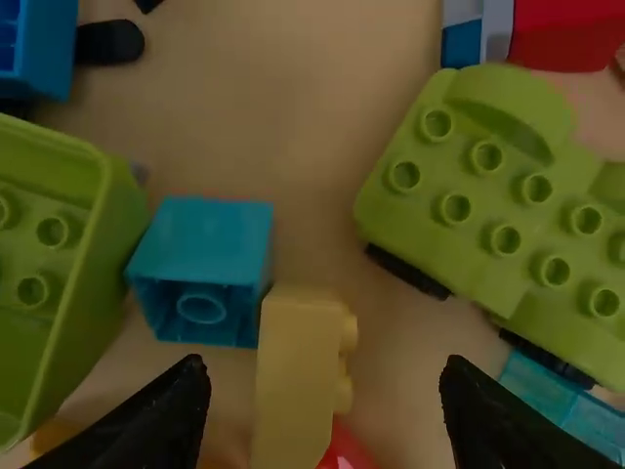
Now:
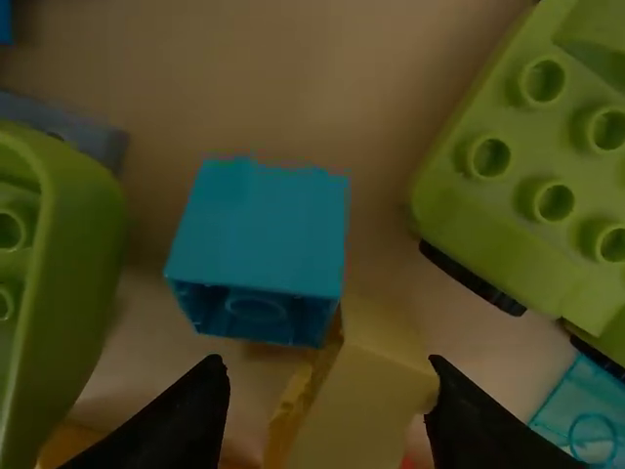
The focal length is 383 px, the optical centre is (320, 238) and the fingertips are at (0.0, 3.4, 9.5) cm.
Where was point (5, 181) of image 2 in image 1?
[53, 198]
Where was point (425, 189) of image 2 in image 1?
[362, 199]
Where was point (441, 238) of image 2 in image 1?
[375, 234]
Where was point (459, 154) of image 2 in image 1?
[384, 174]
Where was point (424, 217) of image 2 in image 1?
[364, 219]
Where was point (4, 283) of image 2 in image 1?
[43, 275]
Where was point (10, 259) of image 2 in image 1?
[49, 256]
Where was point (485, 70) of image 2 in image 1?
[401, 120]
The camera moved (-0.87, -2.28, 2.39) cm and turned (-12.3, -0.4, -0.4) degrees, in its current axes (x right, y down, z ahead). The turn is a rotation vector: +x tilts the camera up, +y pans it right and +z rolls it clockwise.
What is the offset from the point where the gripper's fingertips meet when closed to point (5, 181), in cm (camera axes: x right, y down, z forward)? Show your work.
Same point in image 1: (53, 198)
Lens distortion: small
Corrected for the turn = (53, 198) rotated by (12.3, 0.4, 0.4) degrees = (45, 110)
Disparity in y = 110 - 181 = -71 px
Pixels from centre = 110 - 238 = -128 px
Depth = (focal length * move down - pixels from centre * move ahead) / disparity = (383 * (-2.28) - (-128) * 2.39) / (-71) = (-873.24 - (-305.92)) / (-71) = -567.32 / (-71) = 8.0 cm
Right of the camera = (x - centre x) * depth / focal length = (5 - 320) * 8.0 / 383 = -6.6 cm
Down from the camera = (y - centre y) * depth / focal length = (181 - 238) * 8.0 / 383 = -1.2 cm
From the fingertips = (right, down, depth) - fingertips = (-6.6, -1.2, 8.0) - (0.0, 3.4, 9.5) = (-6.6, -4.6, -1.5) cm
Is that point where the fingertips would close? no
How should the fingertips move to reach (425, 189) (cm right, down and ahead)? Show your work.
Same point in image 1: (362, 199)
Lens distortion: small
Corrected for the turn = (362, 199) rotated by (12.3, 0.4, 0.4) degrees = (367, 113)
Disparity in y = 113 - 189 = -76 px
Pixels from centre = 113 - 238 = -125 px
Depth = (focal length * move down - pixels from centre * move ahead) / disparity = (383 * (-2.28) - (-125) * 2.39) / (-76) = (-873.24 - (-298.75)) / (-76) = -574.49 / (-76) = 7.6 cm
Right of the camera = (x - centre x) * depth / focal length = (425 - 320) * 7.6 / 383 = 2.1 cm
Down from the camera = (y - centre y) * depth / focal length = (189 - 238) * 7.6 / 383 = -1.0 cm
From the fingertips = (right, down, depth) - fingertips = (2.1, -1.0, 7.6) - (0.0, 3.4, 9.5) = (2.1, -4.4, -1.9) cm
Is that point where the fingertips would close? no
